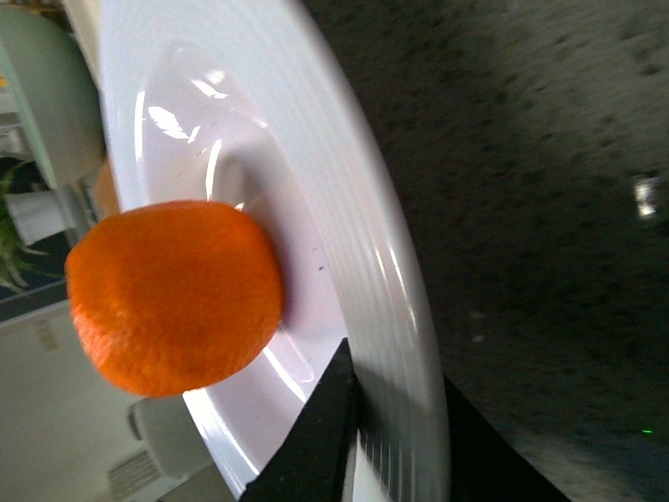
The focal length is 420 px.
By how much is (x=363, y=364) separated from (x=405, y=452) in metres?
0.017

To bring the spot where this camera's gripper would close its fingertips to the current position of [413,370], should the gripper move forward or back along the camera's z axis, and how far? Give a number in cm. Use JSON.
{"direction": "back", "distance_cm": 3.4}

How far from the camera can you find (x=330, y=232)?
76 mm

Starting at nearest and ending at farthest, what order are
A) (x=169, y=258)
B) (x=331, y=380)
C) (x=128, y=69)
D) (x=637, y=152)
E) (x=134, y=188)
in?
(x=637, y=152)
(x=331, y=380)
(x=169, y=258)
(x=128, y=69)
(x=134, y=188)

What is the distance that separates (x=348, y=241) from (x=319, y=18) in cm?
6.4

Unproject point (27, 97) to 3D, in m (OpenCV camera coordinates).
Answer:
(-0.204, -0.105, 0.273)

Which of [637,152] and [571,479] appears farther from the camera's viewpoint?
[571,479]

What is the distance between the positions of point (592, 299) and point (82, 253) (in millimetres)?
138

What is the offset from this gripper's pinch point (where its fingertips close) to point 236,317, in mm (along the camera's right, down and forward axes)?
(-41, -2, 39)

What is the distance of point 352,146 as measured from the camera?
6.3cm

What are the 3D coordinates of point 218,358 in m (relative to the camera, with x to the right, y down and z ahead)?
(-0.038, 0.034, 0.137)

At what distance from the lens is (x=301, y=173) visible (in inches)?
3.05

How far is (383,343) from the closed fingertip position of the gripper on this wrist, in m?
0.029

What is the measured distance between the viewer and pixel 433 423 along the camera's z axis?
6.7 centimetres

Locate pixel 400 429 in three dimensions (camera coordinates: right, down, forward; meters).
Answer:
(0.012, 0.031, 0.073)

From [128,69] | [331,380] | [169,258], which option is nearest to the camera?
[331,380]

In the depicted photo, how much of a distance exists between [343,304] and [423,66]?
0.172ft

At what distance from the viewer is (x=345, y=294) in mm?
79

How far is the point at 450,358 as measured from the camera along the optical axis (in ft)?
0.358

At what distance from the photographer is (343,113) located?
2.50 inches

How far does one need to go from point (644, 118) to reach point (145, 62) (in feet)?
0.470

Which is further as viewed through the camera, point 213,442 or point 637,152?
point 213,442

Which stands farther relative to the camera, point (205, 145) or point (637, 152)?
point (205, 145)

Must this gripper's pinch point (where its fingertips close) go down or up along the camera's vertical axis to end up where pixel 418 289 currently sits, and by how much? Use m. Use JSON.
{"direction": "up", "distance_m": 0.017}

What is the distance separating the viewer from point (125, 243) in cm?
12.9

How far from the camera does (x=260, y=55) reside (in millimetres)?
76

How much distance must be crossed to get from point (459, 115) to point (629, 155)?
32mm
